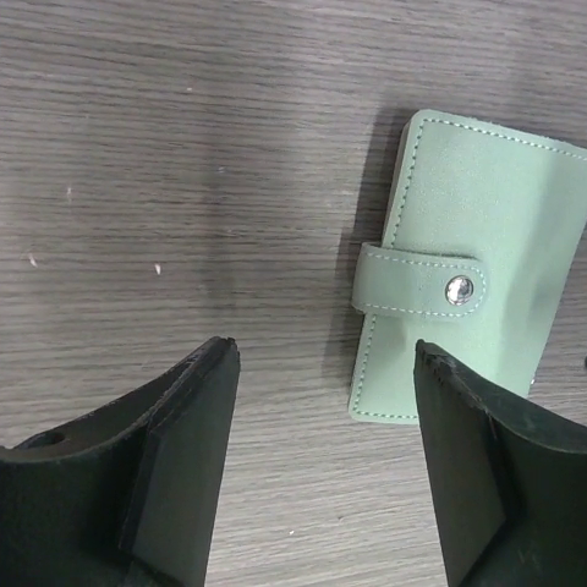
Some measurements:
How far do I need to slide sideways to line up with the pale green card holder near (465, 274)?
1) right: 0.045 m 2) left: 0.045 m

1

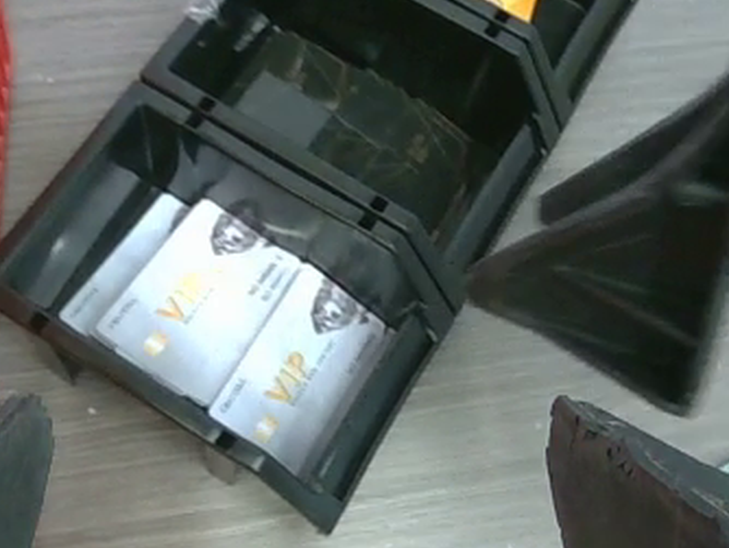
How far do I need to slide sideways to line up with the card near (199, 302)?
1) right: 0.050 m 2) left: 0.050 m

2

